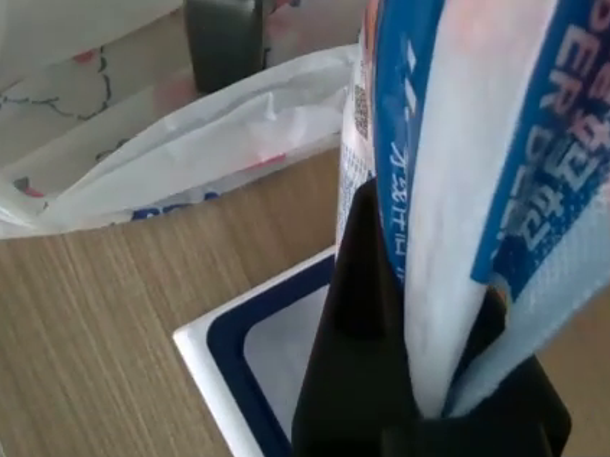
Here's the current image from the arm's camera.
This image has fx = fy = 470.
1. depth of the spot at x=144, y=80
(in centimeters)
The spot at x=144, y=80 sits about 25 cm away.
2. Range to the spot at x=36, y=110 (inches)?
Somewhere near 10 in.
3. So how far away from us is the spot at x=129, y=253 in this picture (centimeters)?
The depth is 24 cm.
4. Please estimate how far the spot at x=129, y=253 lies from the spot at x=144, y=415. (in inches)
Roughly 3 in.
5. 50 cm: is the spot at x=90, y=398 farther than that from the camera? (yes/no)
no
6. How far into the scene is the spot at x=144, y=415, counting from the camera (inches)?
That's 9 in.
